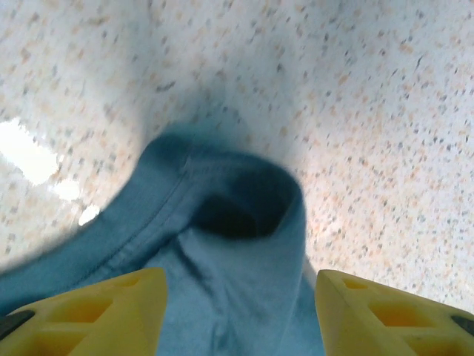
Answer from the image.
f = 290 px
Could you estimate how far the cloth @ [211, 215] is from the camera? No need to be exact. 135 millimetres.
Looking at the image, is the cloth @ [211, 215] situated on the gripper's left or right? Left.
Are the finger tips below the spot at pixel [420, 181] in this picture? Yes.
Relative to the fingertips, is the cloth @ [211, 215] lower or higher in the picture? Higher.
